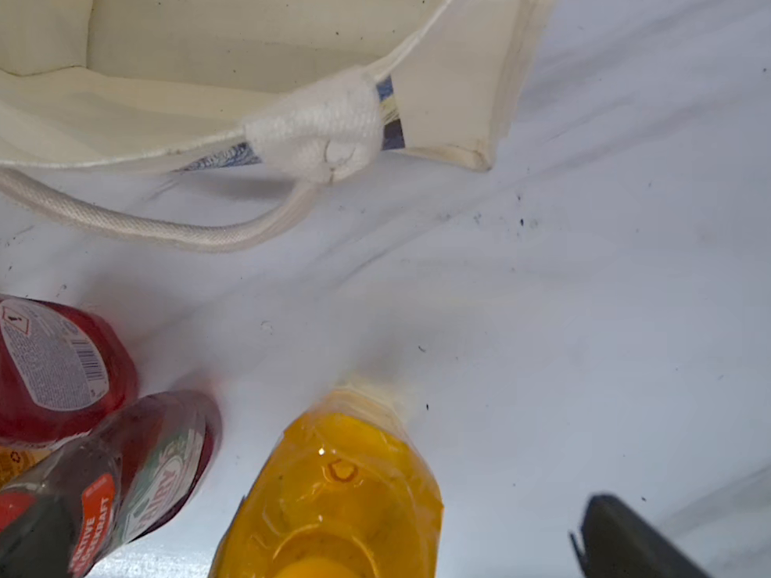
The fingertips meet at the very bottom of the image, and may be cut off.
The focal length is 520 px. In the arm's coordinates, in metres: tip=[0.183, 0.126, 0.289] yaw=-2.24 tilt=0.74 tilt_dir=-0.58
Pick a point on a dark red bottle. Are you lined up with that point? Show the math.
Dark red bottle: pixel (5, 369)
Going straight down, the gripper lands at: (359, 424)
Gap right in the image ≈ -0.169 m
Gap up in the image ≈ 0.028 m
Image right, in the arm's axes = (cos(yaw), sin(yaw)) = (cos(-2.24), sin(-2.24)) = (-0.620, -0.784)
Image up, in the arm's axes = (-sin(yaw), cos(yaw)) = (0.784, -0.620)
Move = gap right × image right + gap up × image up = -0.169 × (-0.620, -0.784) + 0.028 × (0.784, -0.620) = (0.127, 0.115) m
New position = tip + move = (0.183, 0.126) + (0.127, 0.115) = (0.310, 0.241) m
Distance to move = √(0.127² + 0.115²) = 0.171 m
Lined up (within 0.02 m)? 0.171 ≥ 0.02, so no
